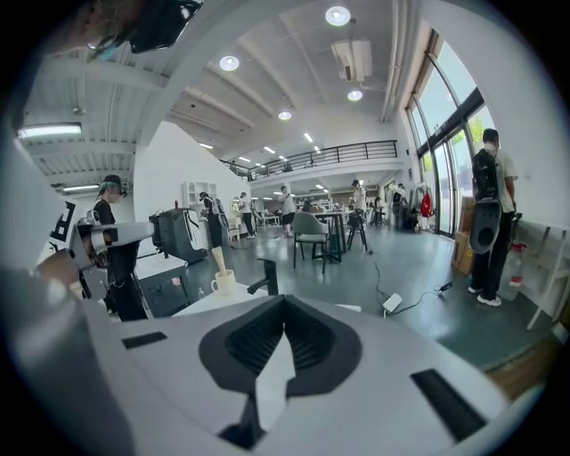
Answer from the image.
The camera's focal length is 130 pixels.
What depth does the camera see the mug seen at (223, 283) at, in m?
0.52 m.

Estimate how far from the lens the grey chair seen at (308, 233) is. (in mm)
1612 mm.

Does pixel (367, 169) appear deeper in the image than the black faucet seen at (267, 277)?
Yep.

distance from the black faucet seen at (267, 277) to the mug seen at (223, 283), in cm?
23 cm.

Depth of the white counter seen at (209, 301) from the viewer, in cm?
47 cm.

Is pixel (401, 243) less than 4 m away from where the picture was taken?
Yep.

